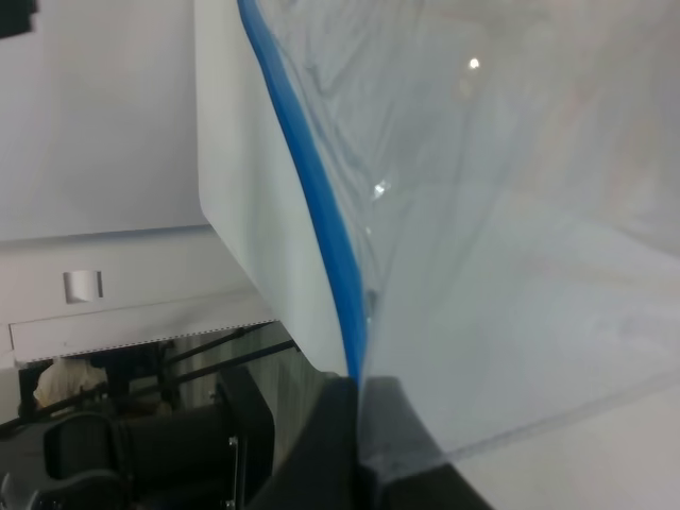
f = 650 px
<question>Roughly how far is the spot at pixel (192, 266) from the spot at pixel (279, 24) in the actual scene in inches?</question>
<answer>around 33.4 inches</answer>
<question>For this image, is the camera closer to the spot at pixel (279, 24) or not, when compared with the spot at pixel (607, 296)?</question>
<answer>nope</answer>
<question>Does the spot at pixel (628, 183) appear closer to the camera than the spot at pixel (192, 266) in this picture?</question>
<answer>yep</answer>
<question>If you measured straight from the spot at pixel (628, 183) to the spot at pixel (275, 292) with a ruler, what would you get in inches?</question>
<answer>around 15.1 inches</answer>
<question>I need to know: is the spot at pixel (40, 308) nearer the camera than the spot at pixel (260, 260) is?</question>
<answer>nope</answer>
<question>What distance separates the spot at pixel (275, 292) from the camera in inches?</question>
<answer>around 23.1 inches</answer>
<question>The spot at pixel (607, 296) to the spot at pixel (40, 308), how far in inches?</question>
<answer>around 47.0 inches</answer>
